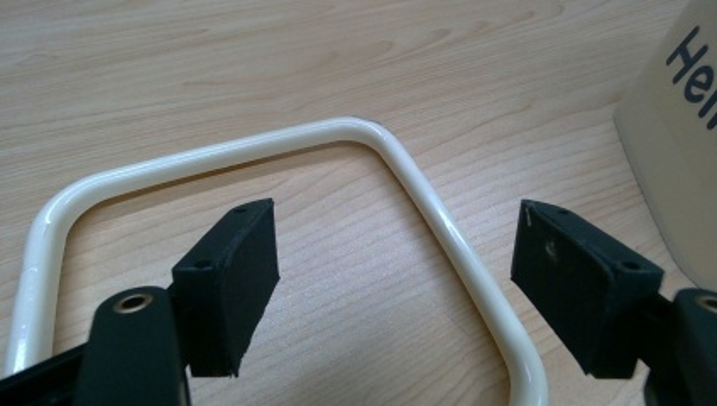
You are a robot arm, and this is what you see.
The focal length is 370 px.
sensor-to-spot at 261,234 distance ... 9.1 centimeters.
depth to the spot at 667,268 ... 16.4 centimeters.
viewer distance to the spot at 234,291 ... 7.4 centimeters.
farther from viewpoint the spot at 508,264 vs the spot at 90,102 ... The spot at 90,102.
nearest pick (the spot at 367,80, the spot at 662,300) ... The spot at 662,300.
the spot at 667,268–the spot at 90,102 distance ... 30.6 centimeters.
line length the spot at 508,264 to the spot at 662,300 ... 9.6 centimeters.
